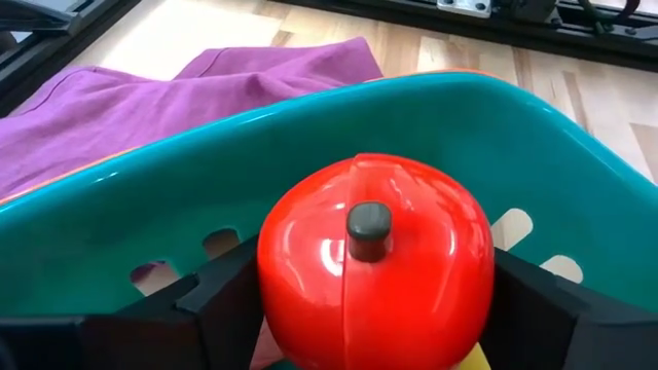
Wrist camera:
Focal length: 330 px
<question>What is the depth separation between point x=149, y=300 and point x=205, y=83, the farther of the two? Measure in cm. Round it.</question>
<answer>11 centimetres</answer>
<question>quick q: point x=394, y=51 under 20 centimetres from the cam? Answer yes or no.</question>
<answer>no</answer>
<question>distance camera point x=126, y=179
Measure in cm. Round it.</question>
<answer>9 centimetres</answer>
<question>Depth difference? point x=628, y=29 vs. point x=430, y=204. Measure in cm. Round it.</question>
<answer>24 centimetres</answer>
